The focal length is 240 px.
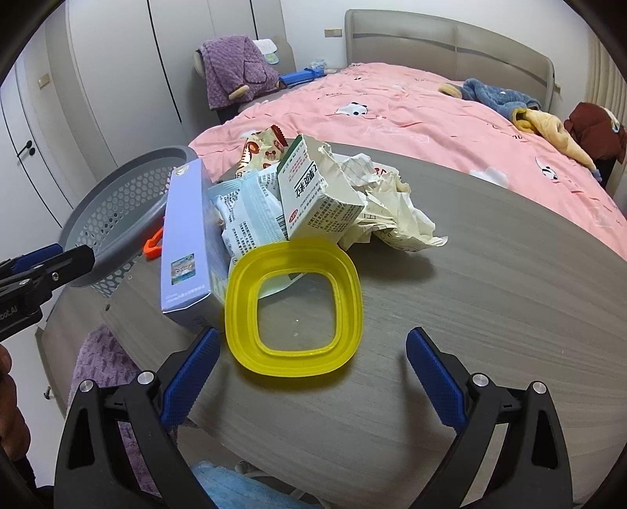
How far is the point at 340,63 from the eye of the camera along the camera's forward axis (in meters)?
1.703

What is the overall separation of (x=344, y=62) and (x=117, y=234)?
7.780 feet

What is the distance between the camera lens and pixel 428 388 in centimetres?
8.4

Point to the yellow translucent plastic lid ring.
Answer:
(294,309)

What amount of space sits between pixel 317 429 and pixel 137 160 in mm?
463

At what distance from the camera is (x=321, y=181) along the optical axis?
0.116m

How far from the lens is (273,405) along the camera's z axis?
0.368ft

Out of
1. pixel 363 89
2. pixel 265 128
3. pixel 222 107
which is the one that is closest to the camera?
pixel 265 128

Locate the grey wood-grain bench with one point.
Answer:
(490,313)

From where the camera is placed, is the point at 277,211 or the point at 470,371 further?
the point at 277,211

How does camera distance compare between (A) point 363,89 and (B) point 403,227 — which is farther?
(A) point 363,89

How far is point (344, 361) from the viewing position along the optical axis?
11.4cm

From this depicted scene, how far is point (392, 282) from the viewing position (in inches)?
6.00

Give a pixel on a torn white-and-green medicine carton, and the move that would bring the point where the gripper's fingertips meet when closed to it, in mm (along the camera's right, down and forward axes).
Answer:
(314, 196), offset (-1, -69, -12)

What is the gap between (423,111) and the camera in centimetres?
53.8

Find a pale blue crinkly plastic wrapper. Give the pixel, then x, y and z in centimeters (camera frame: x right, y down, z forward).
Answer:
(251,215), at (-4.1, -3.0, 15.2)

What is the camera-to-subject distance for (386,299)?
0.476ft

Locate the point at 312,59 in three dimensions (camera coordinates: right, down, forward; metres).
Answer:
(-0.015, -2.046, 1.786)

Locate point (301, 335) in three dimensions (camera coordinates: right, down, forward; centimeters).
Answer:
(-0.8, 4.3, 13.7)

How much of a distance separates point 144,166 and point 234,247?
0.346 metres

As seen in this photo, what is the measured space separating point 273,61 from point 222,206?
1909 millimetres
